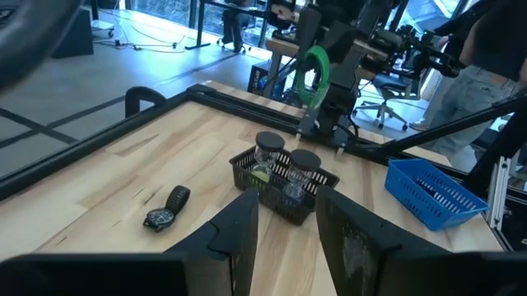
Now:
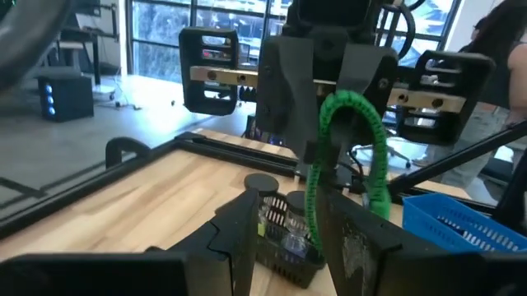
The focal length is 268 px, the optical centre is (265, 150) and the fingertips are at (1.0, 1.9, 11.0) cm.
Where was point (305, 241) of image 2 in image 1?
[302, 190]
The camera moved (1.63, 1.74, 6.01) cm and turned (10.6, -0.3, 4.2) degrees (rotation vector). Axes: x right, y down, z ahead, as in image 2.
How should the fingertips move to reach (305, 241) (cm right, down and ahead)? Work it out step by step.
Same point in image 1: (302, 190)
Lens distortion: small
With the camera's turn undone = (302, 190) rotated by (-10.6, 0.3, -4.2) degrees = (310, 240)
Disparity in x = 310 - 305 = 5 px, too small to triangulate
Estimated depth: about 34.0 cm
Right of the camera = (x - centre x) * depth / focal length = (305 - 265) * 34.0 / 268 = 5.1 cm
Down from the camera = (y - centre y) * depth / focal length = (241 - 150) * 34.0 / 268 = 11.5 cm
Offset = (right, down, depth) - fingertips = (5.1, 11.5, 34.0) - (1.0, 1.9, 11.0) = (4.1, 9.6, 23.0) cm
Between the fingers? no
